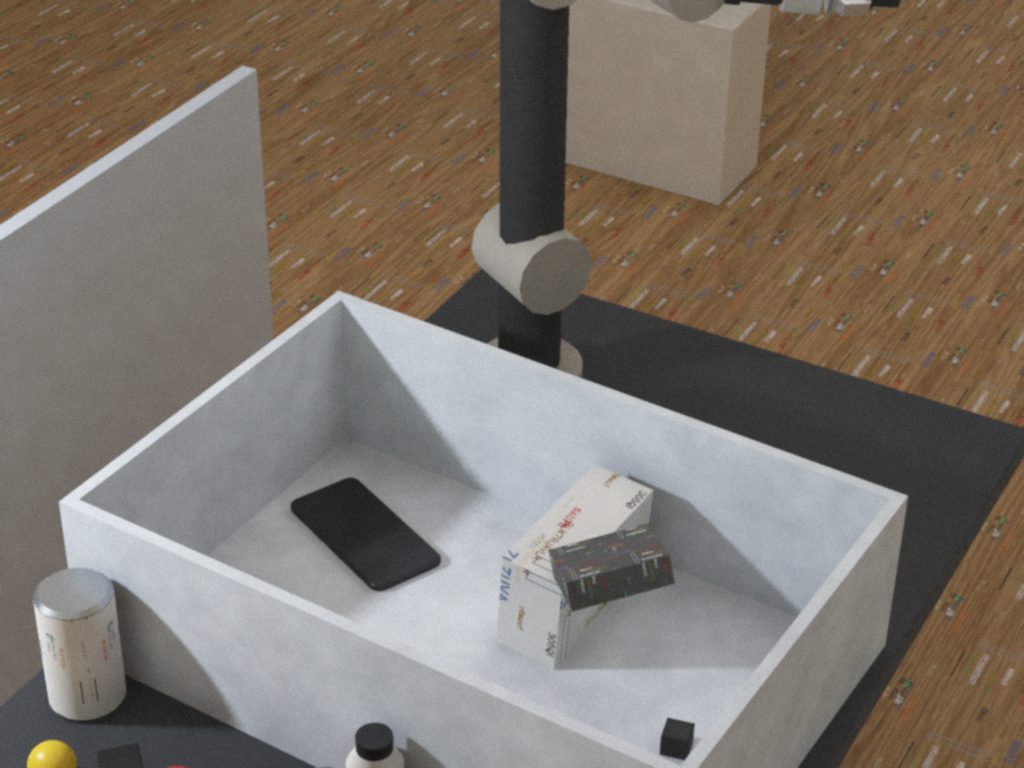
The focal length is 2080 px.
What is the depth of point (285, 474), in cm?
203.8
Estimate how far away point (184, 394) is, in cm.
251.4
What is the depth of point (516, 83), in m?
1.970
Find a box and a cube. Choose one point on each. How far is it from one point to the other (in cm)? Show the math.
Box: pixel (611, 567), depth ≈ 172.0 cm
Cube: pixel (677, 738), depth ≈ 173.7 cm
Offset across the image ≈ 15.5 cm
Depth offset = 173.7 − 172.0 = 1.7 cm
Straight-line distance = √(offset across the image² + depth offset²) = √(15.5² + 1.7²) = 15.6 cm
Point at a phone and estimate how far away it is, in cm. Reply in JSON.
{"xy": [365, 534], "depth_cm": 197.8}
